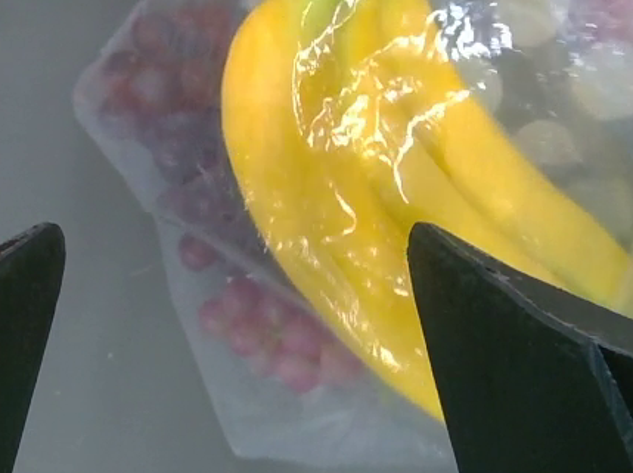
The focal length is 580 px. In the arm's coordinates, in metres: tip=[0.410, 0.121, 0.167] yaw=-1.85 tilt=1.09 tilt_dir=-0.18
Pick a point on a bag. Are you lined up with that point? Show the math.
Bag: pixel (378, 112)
Going straight down, the gripper lands at: (289, 258)
Gap right in the picture ≈ 0.040 m
Gap up in the picture ≈ 0.045 m
Picture right, in the arm's axes = (cos(yaw), sin(yaw)) = (cos(-1.85), sin(-1.85)) = (-0.276, -0.961)
Picture up, in the arm's axes = (-sin(yaw), cos(yaw)) = (0.961, -0.276)
Move = gap right × picture right + gap up × picture up = 0.040 × (-0.276, -0.961) + 0.045 × (0.961, -0.276) = (0.032, -0.051) m
New position = tip + move = (0.410, 0.121) + (0.032, -0.051) = (0.442, 0.070) m
Length of the move = √(0.032² + (-0.051)²) = 0.060 m
Lined up (within 0.02 m)? 0.060 ≥ 0.02, so no
